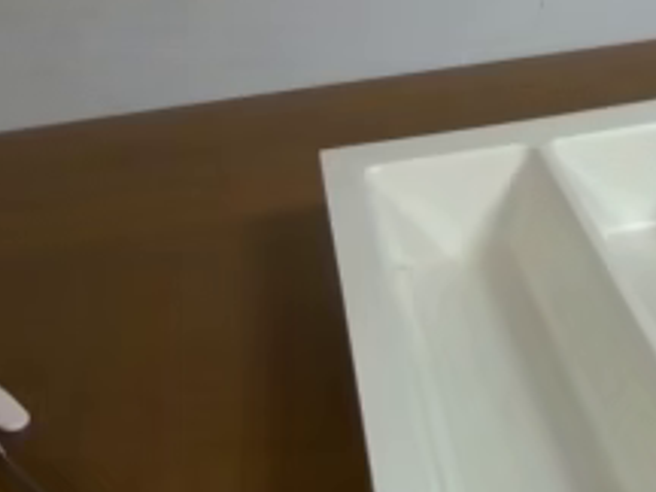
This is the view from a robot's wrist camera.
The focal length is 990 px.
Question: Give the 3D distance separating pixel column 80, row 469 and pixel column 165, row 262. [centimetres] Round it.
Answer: ~13 cm.

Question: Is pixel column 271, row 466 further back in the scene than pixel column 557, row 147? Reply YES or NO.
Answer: NO.

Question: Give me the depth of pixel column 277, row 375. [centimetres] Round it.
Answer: ~39 cm.

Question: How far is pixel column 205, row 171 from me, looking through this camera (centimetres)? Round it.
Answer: ~55 cm.

